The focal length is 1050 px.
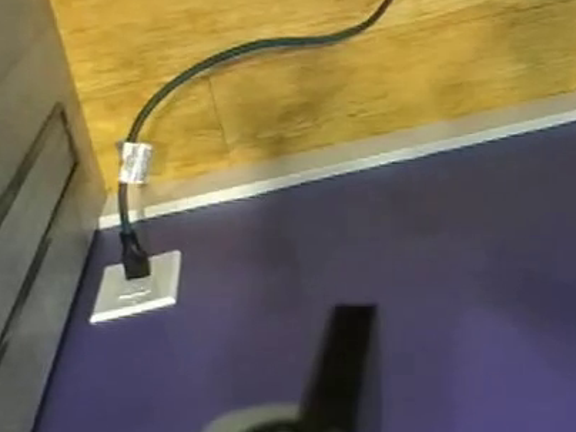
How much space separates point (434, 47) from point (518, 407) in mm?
721

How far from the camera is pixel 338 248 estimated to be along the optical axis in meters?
1.09

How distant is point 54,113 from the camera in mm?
1211

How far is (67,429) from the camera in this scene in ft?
2.84

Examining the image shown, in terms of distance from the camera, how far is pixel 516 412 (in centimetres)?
71.5

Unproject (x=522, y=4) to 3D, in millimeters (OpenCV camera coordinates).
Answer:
(304, -275, 1333)

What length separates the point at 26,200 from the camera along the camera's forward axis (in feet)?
3.30

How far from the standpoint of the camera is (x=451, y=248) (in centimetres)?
101.6

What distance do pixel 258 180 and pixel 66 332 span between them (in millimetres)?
360

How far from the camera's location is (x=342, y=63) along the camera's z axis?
1.35 meters

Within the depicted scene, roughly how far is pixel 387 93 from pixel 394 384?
0.64 metres

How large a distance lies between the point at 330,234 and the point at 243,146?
11.55 inches

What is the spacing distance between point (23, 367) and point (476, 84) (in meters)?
0.73

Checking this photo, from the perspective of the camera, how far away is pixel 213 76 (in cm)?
135.9

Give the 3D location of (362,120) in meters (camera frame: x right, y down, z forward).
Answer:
(0.100, -0.126, 1.379)

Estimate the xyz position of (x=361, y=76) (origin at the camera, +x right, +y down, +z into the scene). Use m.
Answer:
(0.097, -0.181, 1.361)

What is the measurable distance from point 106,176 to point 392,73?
1.278 ft

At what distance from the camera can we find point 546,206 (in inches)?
41.64

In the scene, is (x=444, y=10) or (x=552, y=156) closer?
(x=552, y=156)
